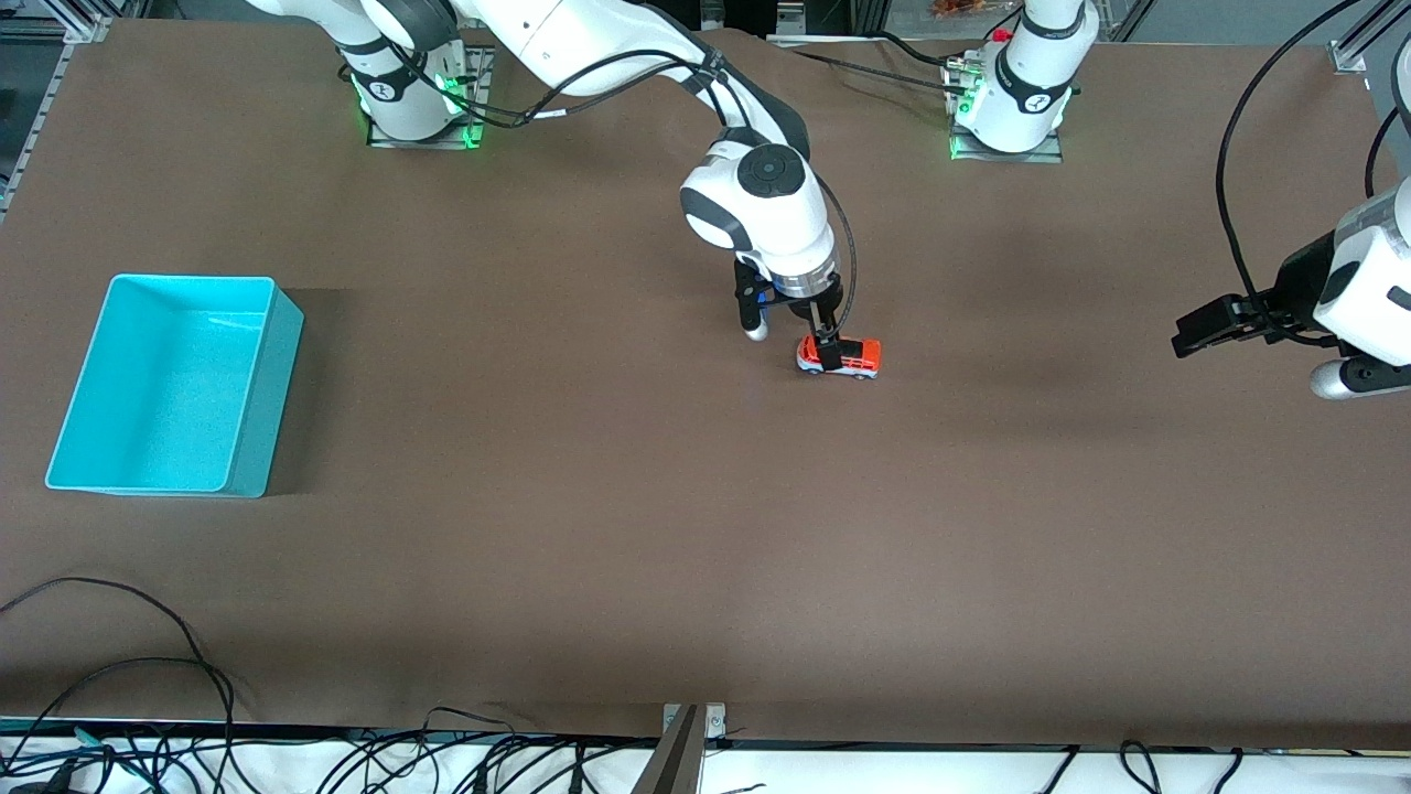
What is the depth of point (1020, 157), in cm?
123.3
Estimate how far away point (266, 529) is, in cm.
104.4
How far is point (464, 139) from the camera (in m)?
1.259
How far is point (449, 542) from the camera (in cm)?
103.2
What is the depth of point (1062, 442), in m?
1.083
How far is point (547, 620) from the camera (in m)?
1.001
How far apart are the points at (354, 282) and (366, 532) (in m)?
0.410
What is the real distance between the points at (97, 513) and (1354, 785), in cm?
178.7
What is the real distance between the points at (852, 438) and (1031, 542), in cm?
29.2
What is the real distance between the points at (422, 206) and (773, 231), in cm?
73.1
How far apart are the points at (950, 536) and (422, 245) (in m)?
0.952
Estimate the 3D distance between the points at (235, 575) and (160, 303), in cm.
46.0
